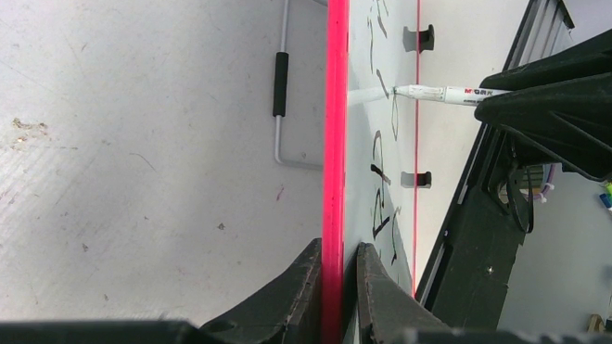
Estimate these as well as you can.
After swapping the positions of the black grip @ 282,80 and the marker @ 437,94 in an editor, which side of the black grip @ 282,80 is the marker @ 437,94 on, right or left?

Left.

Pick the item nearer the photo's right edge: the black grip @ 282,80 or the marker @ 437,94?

The marker.

